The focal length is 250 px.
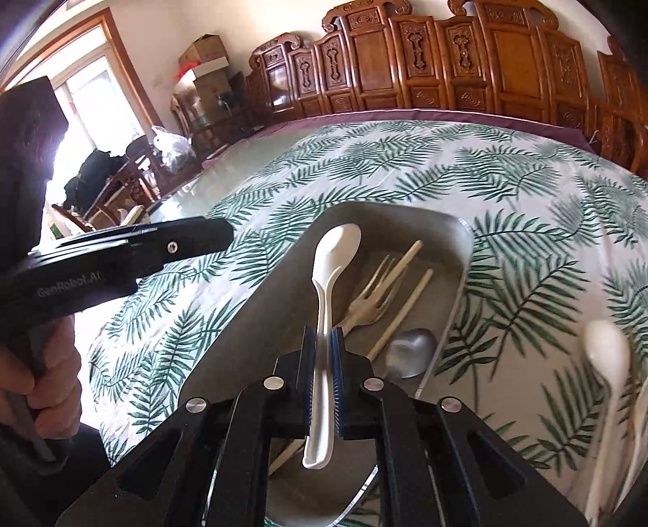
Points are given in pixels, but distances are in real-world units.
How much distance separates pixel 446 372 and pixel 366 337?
0.06 m

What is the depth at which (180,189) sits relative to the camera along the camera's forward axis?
70.4cm

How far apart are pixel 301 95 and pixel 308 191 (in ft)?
4.43

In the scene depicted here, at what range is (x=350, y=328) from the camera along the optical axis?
0.558 feet

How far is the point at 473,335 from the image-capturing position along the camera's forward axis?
14.8cm

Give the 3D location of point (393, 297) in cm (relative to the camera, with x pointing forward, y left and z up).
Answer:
(19.0, -5.6, -1.9)

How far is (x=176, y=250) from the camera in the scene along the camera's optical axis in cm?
10.5

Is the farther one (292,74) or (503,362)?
(292,74)

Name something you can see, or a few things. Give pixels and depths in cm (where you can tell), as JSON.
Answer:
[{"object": "tray", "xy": [454, 227], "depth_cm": 15.3}, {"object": "fork", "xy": [373, 292]}, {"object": "metal spoon", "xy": [411, 351], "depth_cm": 15.5}, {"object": "white spoon", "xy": [330, 284], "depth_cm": 14.2}]

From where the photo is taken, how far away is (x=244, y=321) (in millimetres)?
161

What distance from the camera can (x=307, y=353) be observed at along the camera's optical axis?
0.10m

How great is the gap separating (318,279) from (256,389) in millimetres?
81

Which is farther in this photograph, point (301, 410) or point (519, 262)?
point (519, 262)

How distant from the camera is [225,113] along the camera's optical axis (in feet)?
4.69

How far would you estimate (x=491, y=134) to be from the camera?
336mm

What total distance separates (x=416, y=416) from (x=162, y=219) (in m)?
0.71

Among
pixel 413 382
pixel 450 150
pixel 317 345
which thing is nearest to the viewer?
pixel 317 345

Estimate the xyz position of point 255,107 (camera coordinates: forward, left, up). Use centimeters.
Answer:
(154.0, 51.0, 125.9)
